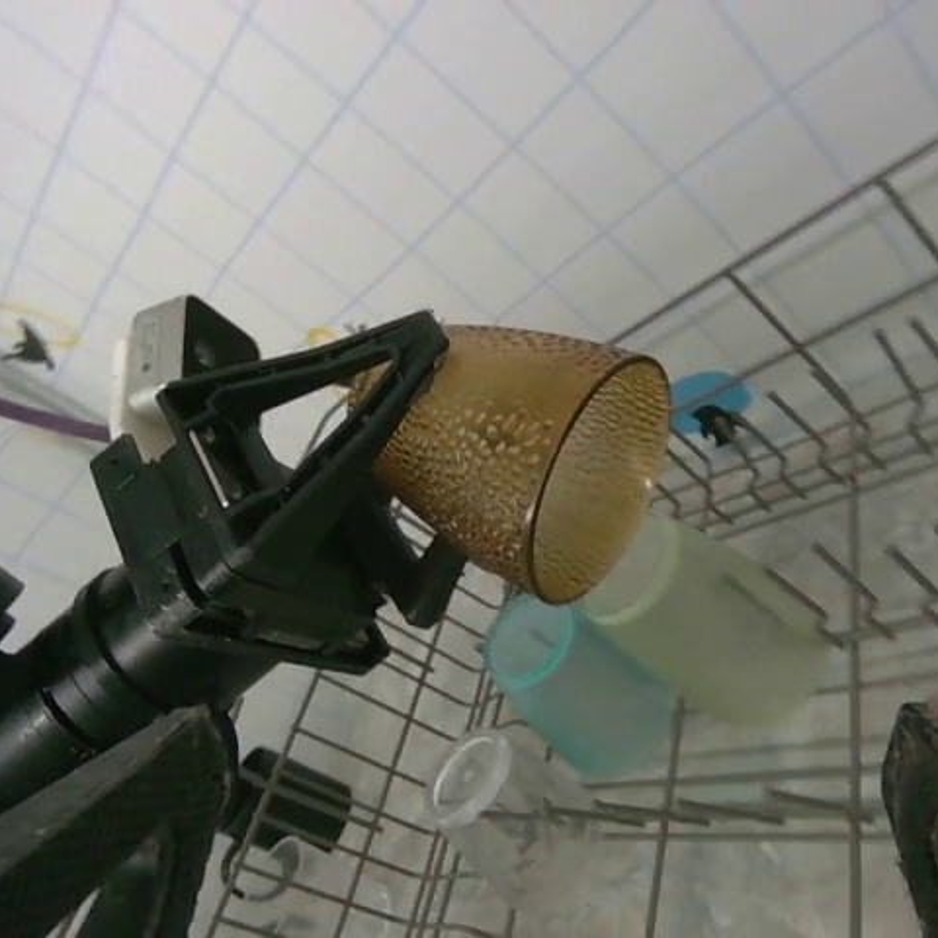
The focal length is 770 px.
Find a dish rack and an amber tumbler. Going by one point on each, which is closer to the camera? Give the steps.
Dish rack: pixel (899, 473), depth ≈ 45.2 cm
Amber tumbler: pixel (530, 450), depth ≈ 18.4 cm
Depths: 18.4 < 45.2
Closer: amber tumbler
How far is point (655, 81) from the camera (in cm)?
43.3
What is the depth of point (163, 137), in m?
0.55
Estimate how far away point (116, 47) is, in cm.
49.7
